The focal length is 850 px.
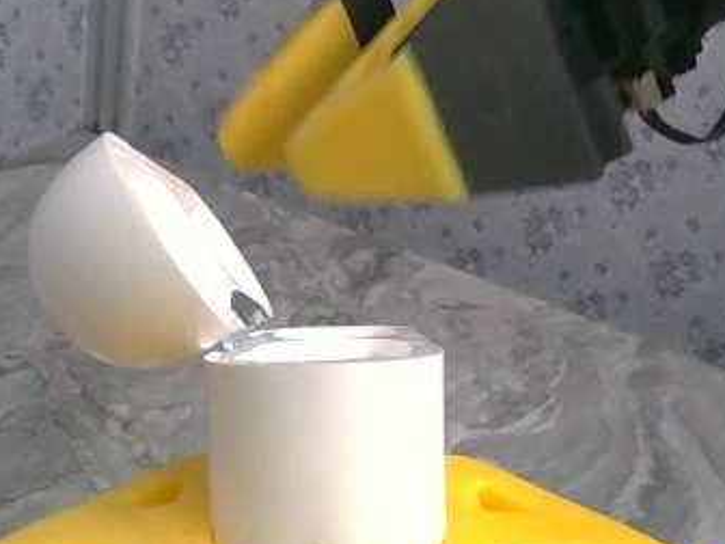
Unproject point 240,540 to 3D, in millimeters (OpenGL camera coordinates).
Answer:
(-10, -21, -69)

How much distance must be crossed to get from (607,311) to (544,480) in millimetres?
283

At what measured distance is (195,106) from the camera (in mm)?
872

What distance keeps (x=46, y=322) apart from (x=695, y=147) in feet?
1.701

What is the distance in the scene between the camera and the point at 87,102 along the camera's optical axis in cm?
88.3

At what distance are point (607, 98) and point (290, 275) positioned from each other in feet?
1.653

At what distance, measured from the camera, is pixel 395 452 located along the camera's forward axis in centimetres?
6.9

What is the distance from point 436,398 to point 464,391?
0.531m

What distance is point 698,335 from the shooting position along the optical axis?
29.74 inches

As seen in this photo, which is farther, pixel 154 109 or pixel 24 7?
pixel 154 109

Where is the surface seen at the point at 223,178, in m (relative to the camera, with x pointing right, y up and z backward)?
(-0.148, 0.100, -0.887)

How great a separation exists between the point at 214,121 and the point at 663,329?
477mm

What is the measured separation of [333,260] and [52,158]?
29.6 centimetres

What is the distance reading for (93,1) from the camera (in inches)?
32.64

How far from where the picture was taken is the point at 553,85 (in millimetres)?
185

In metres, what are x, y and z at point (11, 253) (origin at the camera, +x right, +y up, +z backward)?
(-0.270, 0.014, -0.637)

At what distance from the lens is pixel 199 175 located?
0.819 m

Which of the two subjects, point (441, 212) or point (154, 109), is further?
point (154, 109)

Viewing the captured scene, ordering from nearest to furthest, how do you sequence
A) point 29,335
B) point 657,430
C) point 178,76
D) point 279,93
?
1. point 279,93
2. point 29,335
3. point 657,430
4. point 178,76

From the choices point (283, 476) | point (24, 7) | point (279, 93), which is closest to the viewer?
point (283, 476)

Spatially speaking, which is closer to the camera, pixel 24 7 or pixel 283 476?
pixel 283 476

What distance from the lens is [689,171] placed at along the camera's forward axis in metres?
0.703

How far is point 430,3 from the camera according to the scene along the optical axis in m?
0.187
